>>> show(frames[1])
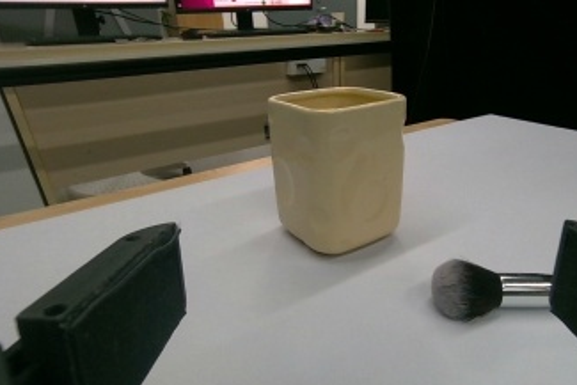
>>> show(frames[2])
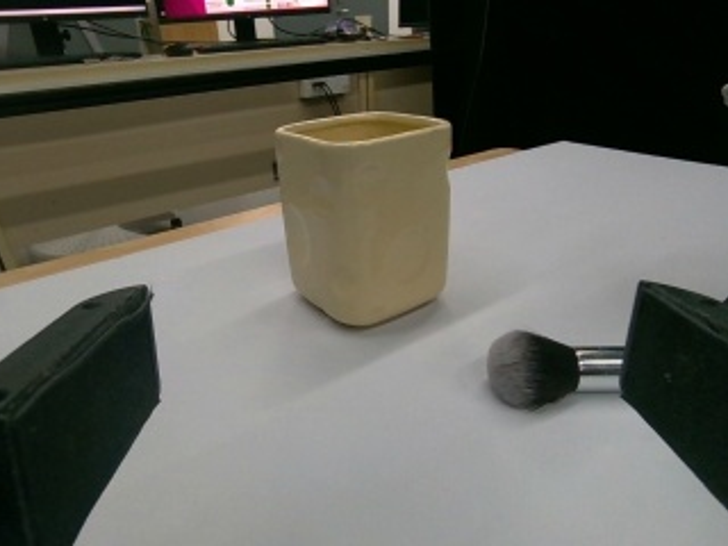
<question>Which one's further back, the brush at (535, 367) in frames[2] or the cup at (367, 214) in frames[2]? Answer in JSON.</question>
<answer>{"value": "cup"}</answer>
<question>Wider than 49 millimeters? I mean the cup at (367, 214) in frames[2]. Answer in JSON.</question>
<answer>{"value": true}</answer>
